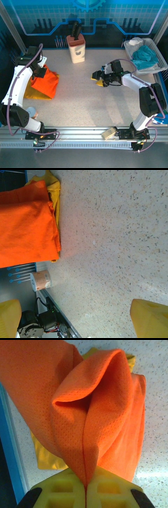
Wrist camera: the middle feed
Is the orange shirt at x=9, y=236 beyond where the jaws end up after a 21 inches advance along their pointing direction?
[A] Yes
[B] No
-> [B] No
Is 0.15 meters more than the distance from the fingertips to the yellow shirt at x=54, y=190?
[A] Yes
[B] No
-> [B] No
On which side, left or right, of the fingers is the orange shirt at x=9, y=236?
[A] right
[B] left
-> [B] left
